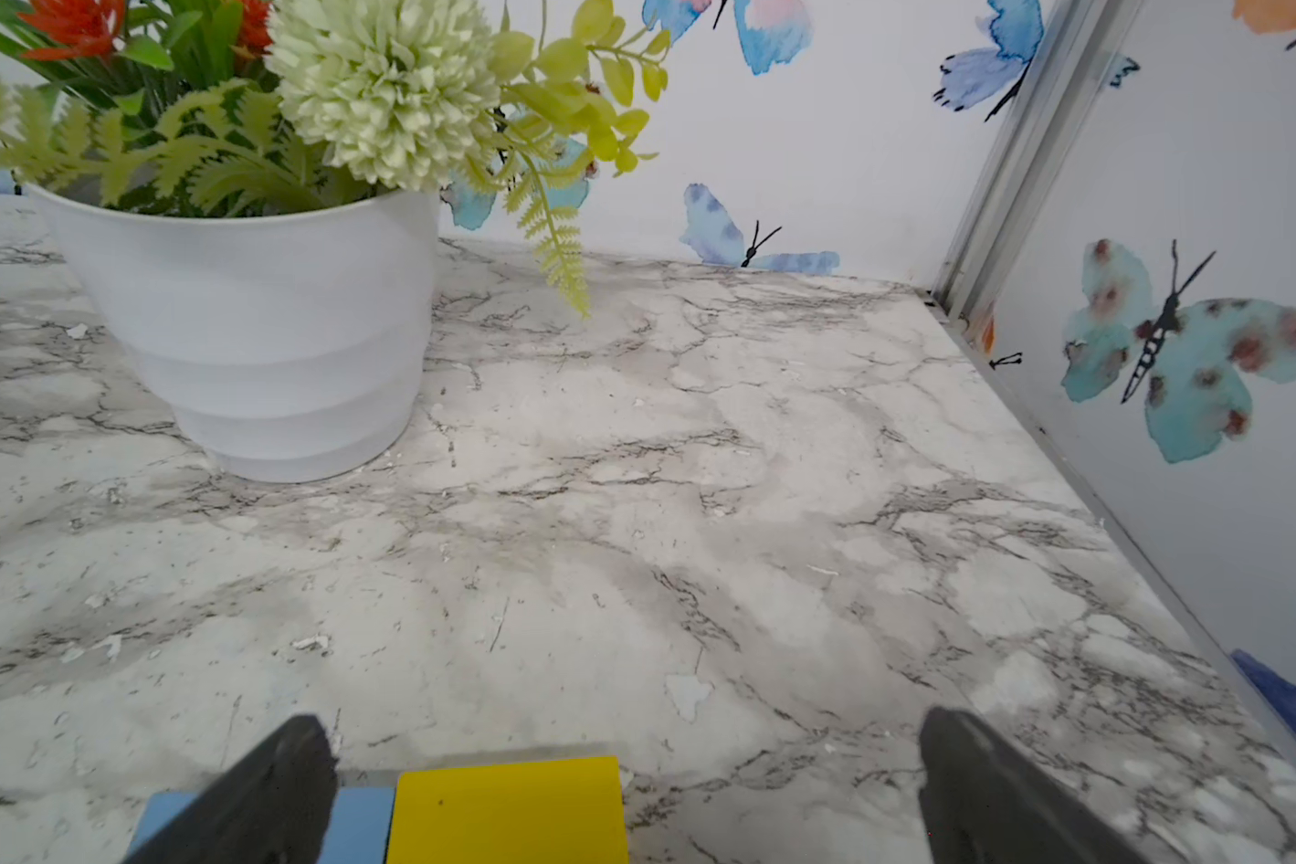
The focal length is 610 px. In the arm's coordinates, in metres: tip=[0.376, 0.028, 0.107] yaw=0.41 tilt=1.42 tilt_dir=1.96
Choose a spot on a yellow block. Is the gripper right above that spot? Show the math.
Yellow block: at (509, 837)
Spot straight below the gripper: below the picture
Offset right in the picture ≈ -0.018 m
Offset up in the picture ≈ 0.020 m
Picture right, in the arm's axes = (cos(yaw), sin(yaw)) = (cos(0.41), sin(0.41)) = (0.917, 0.399)
Picture up, in the arm's axes = (-sin(yaw), cos(yaw)) = (-0.399, 0.917)
Move = offset right * picture right + offset up * picture up = -0.018 * (0.917, 0.399) + 0.020 * (-0.399, 0.917) = (-0.024, 0.011) m
Goal = tip + move = (0.376, 0.028) + (-0.024, 0.011) = (0.352, 0.039) m
Distance to move = sqrt((-0.024)^2 + 0.011^2) = 0.026 m
Lined up (within 0.02 m)? 0.026 >= 0.02, so no
